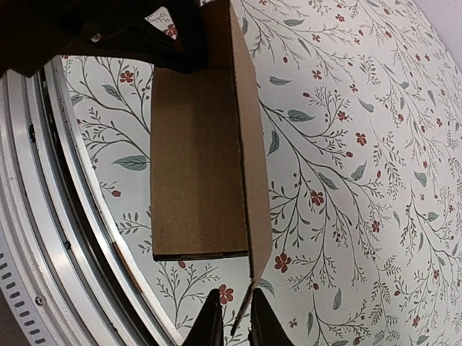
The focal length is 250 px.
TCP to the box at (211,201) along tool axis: 1.2 in
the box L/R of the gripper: Left
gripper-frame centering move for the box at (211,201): Left by 0.4 in / up by 1.1 in
